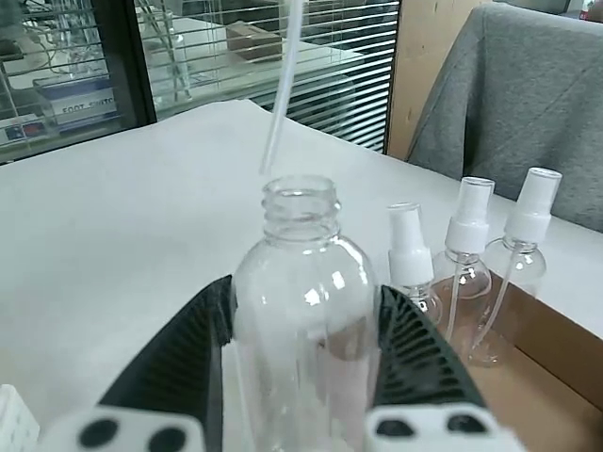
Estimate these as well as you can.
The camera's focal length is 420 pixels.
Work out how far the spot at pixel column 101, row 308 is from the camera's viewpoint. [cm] 39.5 centimeters
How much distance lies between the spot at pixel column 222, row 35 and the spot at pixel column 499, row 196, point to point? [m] 0.641 meters
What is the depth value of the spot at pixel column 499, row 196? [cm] 61.1 centimeters
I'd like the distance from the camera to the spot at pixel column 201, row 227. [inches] 19.8 inches
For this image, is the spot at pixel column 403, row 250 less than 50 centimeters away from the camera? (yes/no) yes
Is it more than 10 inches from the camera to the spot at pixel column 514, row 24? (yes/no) yes
